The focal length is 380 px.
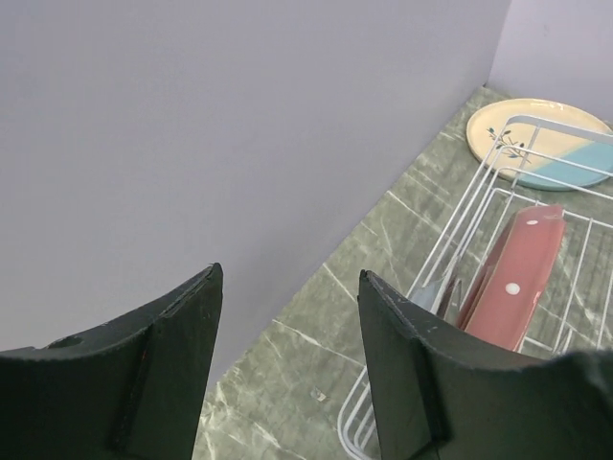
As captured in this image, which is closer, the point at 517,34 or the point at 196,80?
the point at 196,80

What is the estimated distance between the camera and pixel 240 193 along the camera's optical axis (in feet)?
0.964

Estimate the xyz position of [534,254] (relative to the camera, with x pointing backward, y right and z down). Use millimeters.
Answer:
(-211, 130, 12)

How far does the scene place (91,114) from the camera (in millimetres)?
173

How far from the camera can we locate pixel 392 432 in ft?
0.298

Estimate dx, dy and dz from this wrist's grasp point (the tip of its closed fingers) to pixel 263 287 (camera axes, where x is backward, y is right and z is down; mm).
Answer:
(-230, -36, 38)

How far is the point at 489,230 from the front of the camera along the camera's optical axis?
46.6 cm

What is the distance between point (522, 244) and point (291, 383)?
25.1 cm

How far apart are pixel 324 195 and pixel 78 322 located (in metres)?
0.254

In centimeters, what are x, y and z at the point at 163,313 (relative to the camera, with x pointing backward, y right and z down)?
(-9.5, -3.6, 2.1)

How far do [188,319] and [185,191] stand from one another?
15.5cm

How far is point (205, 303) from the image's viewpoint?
0.124 meters

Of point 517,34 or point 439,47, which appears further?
point 517,34

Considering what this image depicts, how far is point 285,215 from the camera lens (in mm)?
358

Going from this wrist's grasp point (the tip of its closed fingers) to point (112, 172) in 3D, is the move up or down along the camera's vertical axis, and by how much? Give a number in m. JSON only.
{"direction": "up", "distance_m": 0.049}

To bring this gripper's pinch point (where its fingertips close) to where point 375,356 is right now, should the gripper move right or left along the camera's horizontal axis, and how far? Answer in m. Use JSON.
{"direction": "right", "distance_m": 0.027}

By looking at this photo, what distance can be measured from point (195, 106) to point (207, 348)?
150 mm

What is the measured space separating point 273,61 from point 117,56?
110mm

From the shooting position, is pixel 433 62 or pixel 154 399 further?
pixel 433 62

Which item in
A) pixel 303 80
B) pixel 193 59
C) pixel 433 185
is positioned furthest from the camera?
pixel 433 185

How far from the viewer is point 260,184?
0.308 m

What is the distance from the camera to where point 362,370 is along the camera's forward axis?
1.221 ft

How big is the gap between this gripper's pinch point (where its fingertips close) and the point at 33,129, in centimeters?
12.6

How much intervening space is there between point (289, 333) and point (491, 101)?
532mm

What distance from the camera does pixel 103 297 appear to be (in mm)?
228

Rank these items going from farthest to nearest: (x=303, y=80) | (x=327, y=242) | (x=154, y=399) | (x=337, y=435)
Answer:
(x=327, y=242) → (x=337, y=435) → (x=303, y=80) → (x=154, y=399)

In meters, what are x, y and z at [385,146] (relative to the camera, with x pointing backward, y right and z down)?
(-0.465, 0.100, -0.107)
